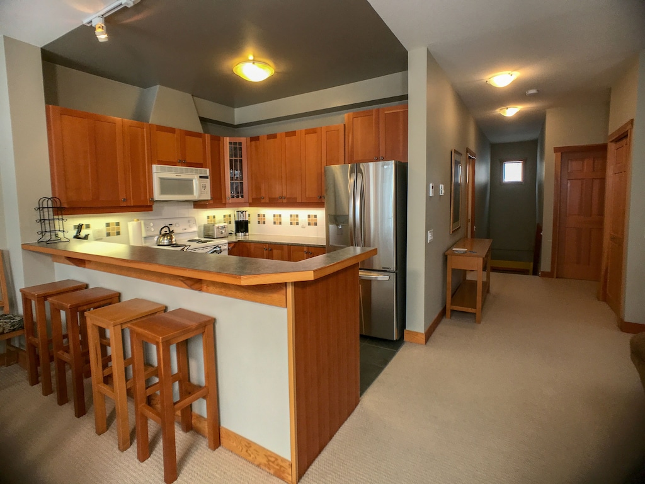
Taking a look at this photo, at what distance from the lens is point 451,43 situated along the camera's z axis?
9.78ft

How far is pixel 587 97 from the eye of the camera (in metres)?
4.71

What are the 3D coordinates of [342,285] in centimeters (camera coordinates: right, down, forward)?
(12, 26, 206)

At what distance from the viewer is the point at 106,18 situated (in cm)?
254

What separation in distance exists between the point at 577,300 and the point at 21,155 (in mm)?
6335

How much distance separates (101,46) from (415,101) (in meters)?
2.85

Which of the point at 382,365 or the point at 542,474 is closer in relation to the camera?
the point at 542,474

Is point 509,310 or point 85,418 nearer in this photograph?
point 85,418

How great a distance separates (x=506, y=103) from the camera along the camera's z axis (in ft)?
16.0

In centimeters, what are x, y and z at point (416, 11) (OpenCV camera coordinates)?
(68, -167, 248)

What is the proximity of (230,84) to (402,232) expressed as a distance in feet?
8.85

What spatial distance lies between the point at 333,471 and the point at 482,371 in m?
1.64

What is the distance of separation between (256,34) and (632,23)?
299 centimetres

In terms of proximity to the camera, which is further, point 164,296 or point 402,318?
point 402,318

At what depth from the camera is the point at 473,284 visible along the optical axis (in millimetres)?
5152

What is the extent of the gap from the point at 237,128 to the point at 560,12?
424cm

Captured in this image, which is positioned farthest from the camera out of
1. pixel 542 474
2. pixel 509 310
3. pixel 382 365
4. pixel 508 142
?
pixel 508 142

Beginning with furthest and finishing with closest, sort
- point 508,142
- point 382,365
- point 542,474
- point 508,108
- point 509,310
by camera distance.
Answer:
point 508,142
point 508,108
point 509,310
point 382,365
point 542,474

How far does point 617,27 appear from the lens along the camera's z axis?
9.04 ft

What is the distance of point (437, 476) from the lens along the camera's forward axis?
1.75 metres

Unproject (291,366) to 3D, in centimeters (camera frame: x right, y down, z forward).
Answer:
(-15, 61, 167)

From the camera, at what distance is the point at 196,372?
2.04 meters

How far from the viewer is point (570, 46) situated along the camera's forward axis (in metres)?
3.08
